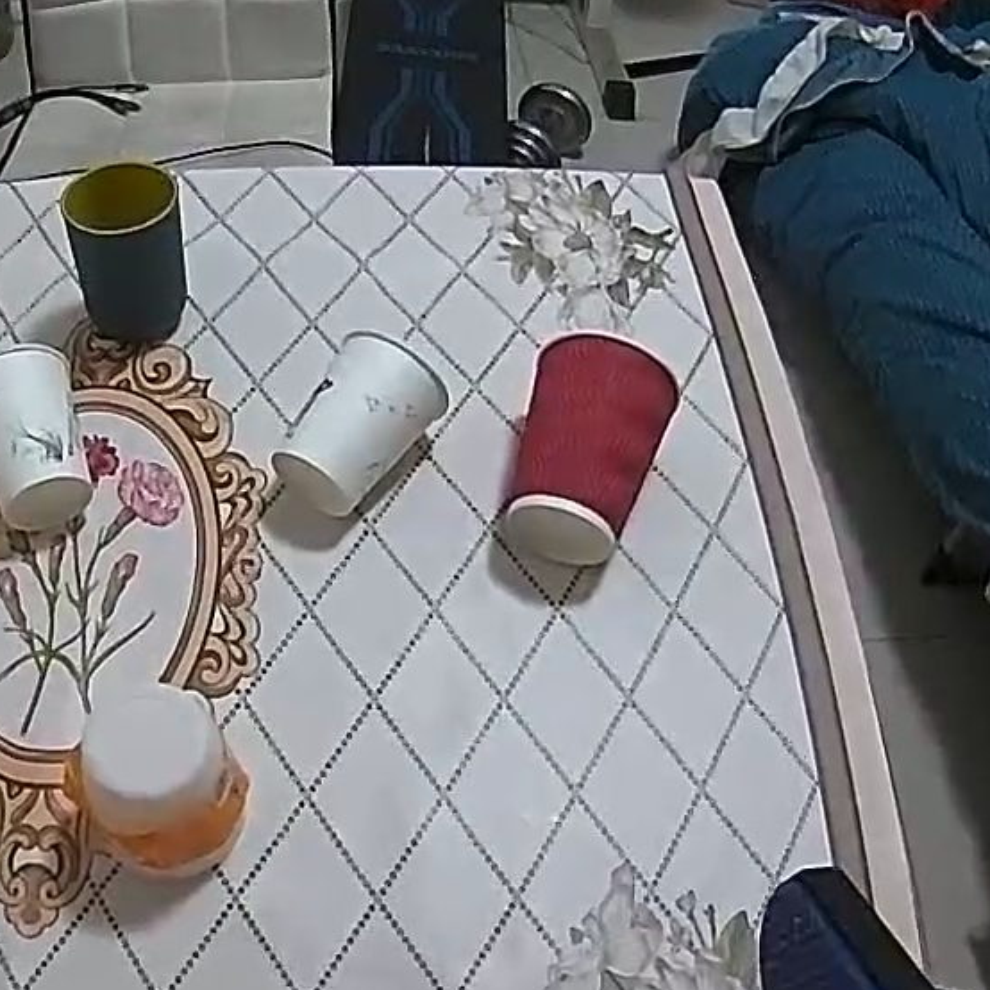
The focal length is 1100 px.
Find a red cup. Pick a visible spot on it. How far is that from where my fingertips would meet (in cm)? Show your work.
Where the fingertips would meet: at (348, 869), depth ≈ 12.9 cm
Red cup: at (599, 410), depth ≈ 65.1 cm
Ahead = object depth − fingertip depth = 65.1 − 12.9 = 52.2 cm
Right of the fingertips ≈ 15.7 cm
Down from the fingertips ≈ -13.2 cm
Distance = √(ahead² + right² + down²) = √(52.2² + 15.7² + (-13.2)²) = 56.1 cm
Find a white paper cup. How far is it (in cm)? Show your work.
Pixel: (381, 394)
Edges: (310, 504), (411, 352)
Span in pixels = √((411 − 310)² + (504 − 352)²) = 182 px
Actual span ≈ 11.8 cm
Distance from the camera = focal length × actual span ÷ span in pixels = 1100 × 11.8 ÷ 182 = 71.3 cm
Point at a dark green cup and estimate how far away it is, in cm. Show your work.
Pixel: (124, 208)
Edges: (74, 257), (183, 248)
Span in pixels = √((183 − 74)² + (257 − 248)²) = 109 px
Actual span ≈ 7.1 cm
Distance from the camera = focal length × actual span ÷ span in pixels = 1100 × 7.1 ÷ 109 = 71.7 cm
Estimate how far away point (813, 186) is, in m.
1.524
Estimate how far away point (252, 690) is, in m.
0.645
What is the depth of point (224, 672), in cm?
65.0
